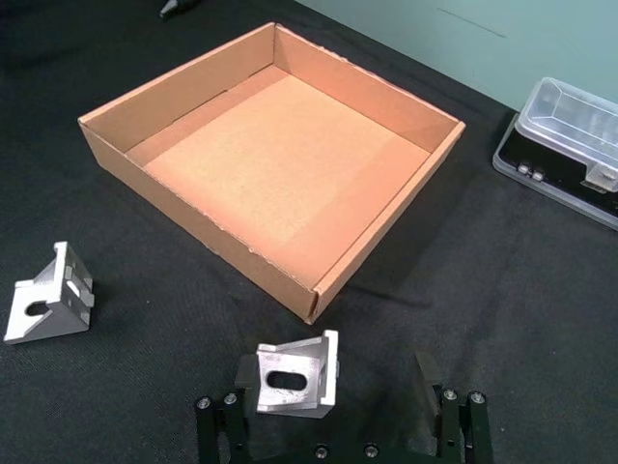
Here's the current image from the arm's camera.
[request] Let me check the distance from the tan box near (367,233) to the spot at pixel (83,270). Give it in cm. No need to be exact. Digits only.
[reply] 16
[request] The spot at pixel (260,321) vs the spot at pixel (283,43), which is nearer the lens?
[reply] spot at pixel (260,321)
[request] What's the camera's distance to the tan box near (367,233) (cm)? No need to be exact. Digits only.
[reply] 22
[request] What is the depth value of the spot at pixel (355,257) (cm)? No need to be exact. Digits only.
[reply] 22
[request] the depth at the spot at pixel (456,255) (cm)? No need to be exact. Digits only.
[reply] 27
